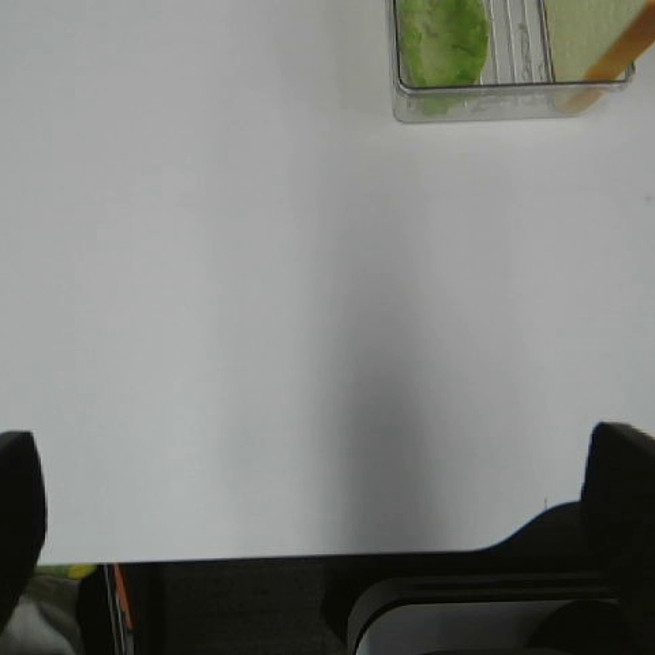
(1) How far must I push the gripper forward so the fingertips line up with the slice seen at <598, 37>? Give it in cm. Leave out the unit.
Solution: 29.1
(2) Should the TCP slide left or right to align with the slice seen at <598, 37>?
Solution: right
